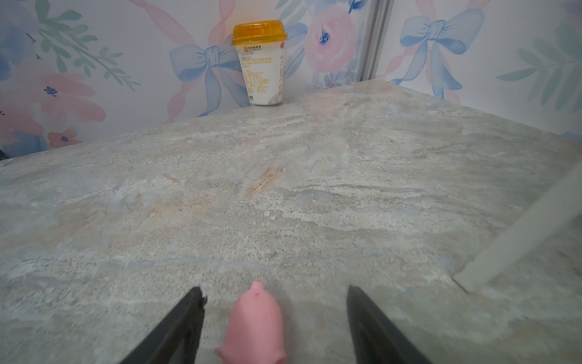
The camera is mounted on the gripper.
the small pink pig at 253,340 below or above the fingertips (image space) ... below
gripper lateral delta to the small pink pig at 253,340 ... left: 0.5 inches
